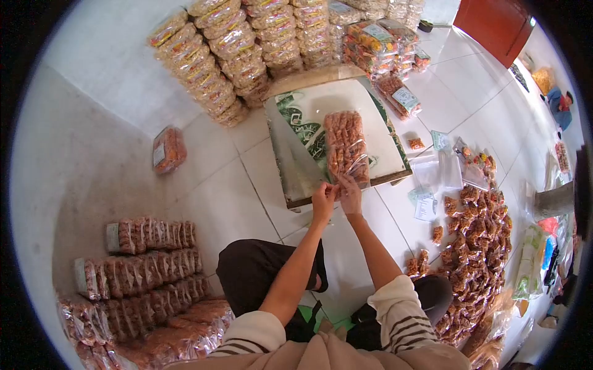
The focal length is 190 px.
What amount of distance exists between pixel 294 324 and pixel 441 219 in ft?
2.159

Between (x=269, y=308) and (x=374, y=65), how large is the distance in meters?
0.875

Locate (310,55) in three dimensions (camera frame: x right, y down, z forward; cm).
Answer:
(5.2, -60.9, 68.2)

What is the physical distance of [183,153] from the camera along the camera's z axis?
32.20 inches

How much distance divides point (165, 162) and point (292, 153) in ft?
2.231

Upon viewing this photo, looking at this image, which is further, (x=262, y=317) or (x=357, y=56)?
(x=357, y=56)

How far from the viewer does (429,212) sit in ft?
2.030

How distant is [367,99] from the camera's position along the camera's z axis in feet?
1.802

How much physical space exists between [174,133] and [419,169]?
1167 millimetres

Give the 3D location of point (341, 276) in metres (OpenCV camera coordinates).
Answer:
(0.150, 0.303, 0.621)

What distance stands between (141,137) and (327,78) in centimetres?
93.5

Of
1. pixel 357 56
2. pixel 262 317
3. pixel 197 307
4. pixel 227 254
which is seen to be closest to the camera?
pixel 262 317

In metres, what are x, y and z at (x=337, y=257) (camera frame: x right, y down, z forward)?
(0.137, 0.234, 0.638)

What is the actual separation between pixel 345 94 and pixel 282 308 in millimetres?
629

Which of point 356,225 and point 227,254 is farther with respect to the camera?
point 356,225

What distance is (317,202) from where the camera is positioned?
18.21 inches

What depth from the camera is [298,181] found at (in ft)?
1.801

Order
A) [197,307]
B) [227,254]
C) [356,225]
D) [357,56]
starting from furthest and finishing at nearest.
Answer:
[357,56] → [197,307] → [356,225] → [227,254]

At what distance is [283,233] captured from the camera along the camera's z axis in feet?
2.264

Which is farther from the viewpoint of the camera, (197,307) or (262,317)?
(197,307)

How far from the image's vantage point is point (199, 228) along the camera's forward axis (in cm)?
74.0

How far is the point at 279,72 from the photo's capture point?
2.271 feet

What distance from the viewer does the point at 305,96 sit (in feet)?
1.904
